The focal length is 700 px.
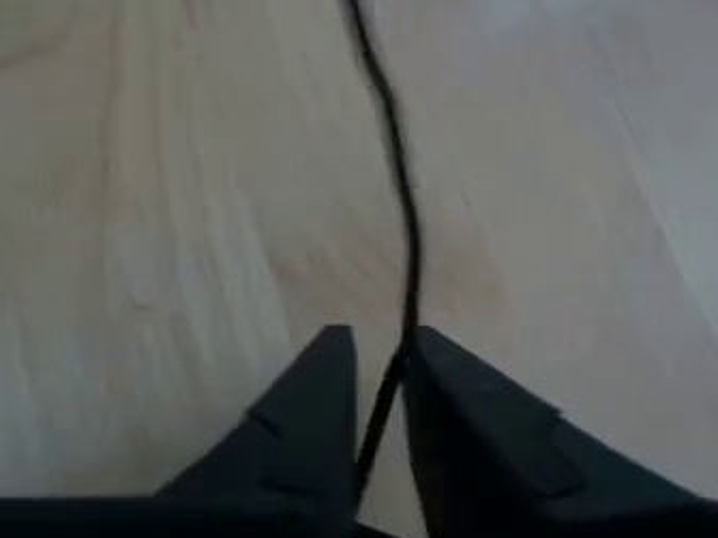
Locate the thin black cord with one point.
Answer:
(386,103)

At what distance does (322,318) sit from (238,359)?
0.017 m

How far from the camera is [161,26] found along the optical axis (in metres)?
0.137

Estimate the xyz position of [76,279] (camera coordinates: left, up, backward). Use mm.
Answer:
(48, -2, -116)

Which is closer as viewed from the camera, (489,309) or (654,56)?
(489,309)

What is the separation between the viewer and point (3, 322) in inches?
4.32

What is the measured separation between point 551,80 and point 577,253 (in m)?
0.043

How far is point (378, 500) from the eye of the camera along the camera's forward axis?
0.120m

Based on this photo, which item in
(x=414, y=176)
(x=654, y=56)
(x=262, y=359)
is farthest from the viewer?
(x=654, y=56)

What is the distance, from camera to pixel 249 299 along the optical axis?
0.408ft

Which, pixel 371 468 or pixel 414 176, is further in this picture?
pixel 414 176

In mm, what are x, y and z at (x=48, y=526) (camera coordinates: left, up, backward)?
(16, -13, -34)

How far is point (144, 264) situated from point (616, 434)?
95 millimetres

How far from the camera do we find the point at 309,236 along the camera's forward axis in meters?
0.132

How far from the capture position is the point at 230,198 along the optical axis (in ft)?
0.424

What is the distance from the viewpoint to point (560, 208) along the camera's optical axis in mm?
153

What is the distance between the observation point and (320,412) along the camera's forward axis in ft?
0.246

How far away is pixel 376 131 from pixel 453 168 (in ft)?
0.059
